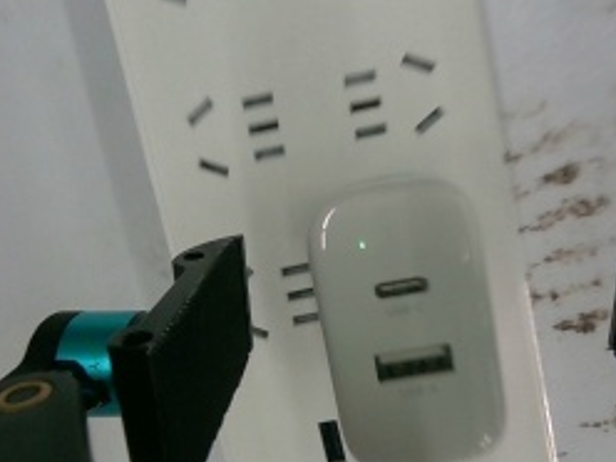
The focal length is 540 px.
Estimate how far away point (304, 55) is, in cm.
12.7
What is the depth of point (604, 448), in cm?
16.7
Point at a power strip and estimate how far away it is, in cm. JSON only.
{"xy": [304, 55], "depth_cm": 12.7}
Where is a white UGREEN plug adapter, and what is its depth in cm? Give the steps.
Location: (396, 244)
Edges: (326, 337), (490, 308)
Size in pixels = √((490 − 326)² + (337 − 308)²) = 167 px
Physical size ≈ 4.1 cm
Distance = focal length × physical size ÷ size in pixels = 540 × 4.1 ÷ 167 = 13.3 cm
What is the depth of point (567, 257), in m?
0.16
